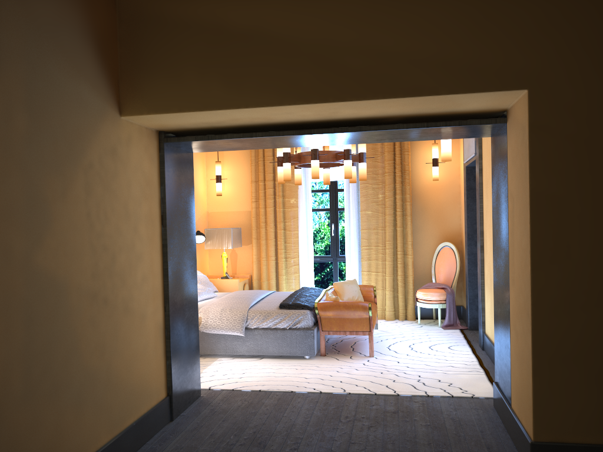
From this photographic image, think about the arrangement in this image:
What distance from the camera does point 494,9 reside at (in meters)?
2.96

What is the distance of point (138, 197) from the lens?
3590 millimetres

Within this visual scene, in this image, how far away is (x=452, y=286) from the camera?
7368 mm

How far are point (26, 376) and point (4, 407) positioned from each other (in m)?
0.18

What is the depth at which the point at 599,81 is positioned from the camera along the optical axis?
9.43 ft

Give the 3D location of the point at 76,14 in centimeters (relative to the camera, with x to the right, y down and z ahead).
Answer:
(-126, -125, 293)

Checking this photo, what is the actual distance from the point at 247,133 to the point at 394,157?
4232 mm

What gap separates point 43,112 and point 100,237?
803 millimetres

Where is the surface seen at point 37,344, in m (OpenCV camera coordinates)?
(-1.29, 0.52, 2.55)

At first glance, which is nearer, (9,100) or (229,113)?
(9,100)

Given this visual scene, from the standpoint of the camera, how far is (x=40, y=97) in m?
2.61

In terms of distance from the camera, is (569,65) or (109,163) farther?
(109,163)

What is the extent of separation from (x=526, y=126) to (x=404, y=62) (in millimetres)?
791

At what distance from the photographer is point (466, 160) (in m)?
6.64

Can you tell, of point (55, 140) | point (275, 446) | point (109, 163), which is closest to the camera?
point (55, 140)

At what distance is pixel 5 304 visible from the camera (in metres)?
2.34

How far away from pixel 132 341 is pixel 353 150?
12.3ft

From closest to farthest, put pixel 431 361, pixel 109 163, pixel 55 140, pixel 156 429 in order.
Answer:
pixel 55 140 → pixel 109 163 → pixel 156 429 → pixel 431 361

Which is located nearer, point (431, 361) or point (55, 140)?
point (55, 140)

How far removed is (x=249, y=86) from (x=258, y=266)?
504cm

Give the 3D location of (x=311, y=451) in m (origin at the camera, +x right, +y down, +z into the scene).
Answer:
(0.06, 1.39, 3.39)

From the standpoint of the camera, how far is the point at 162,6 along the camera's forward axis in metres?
3.30

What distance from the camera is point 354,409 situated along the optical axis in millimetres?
4124
